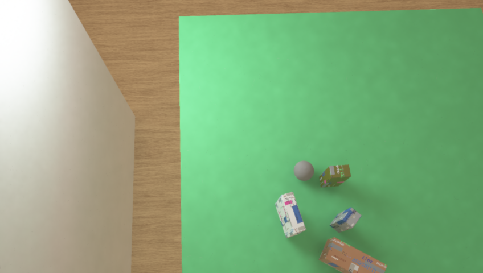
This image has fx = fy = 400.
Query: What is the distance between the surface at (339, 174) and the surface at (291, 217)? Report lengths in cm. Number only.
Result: 13
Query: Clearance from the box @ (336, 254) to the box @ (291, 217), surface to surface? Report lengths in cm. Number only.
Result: 6
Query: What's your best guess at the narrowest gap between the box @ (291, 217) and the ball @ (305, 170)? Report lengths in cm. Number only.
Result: 5
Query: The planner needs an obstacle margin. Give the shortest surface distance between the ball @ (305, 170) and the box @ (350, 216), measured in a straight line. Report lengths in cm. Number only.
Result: 9
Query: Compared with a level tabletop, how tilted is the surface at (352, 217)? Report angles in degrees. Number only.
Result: 0
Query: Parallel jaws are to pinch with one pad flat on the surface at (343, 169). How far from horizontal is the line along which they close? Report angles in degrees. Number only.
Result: 90
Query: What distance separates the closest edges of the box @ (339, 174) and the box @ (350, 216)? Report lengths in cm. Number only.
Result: 6
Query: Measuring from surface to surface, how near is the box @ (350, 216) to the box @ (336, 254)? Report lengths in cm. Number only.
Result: 2
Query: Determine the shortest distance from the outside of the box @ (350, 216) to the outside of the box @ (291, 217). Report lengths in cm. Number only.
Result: 7
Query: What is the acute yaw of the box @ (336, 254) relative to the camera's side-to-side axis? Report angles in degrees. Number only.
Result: 28
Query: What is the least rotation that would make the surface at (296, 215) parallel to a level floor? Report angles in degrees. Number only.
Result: 0
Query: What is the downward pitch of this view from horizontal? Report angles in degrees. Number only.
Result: 71
